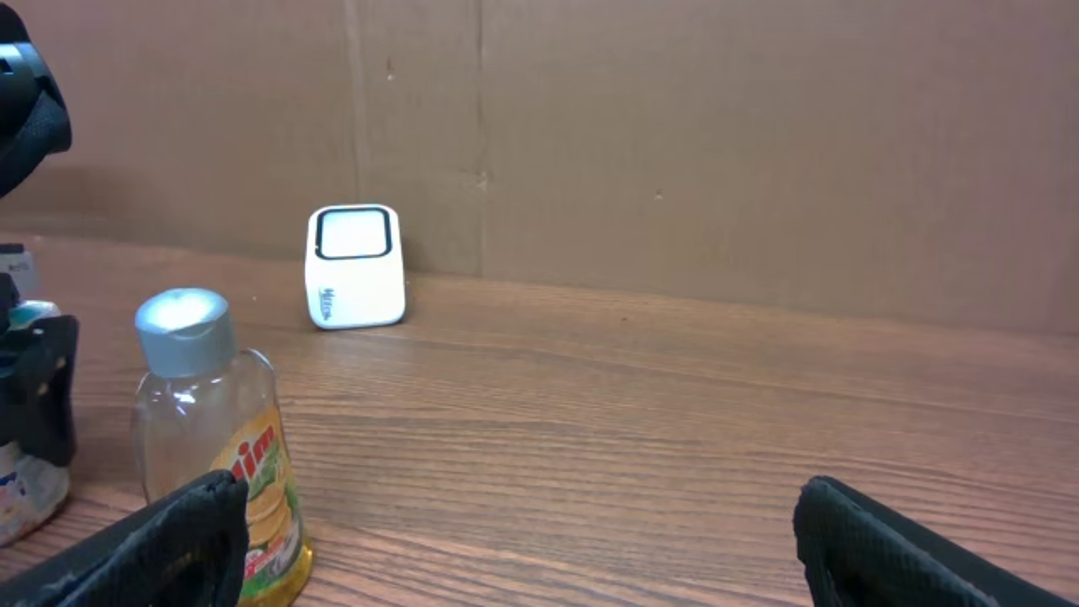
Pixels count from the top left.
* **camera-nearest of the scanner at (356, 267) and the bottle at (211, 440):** bottle
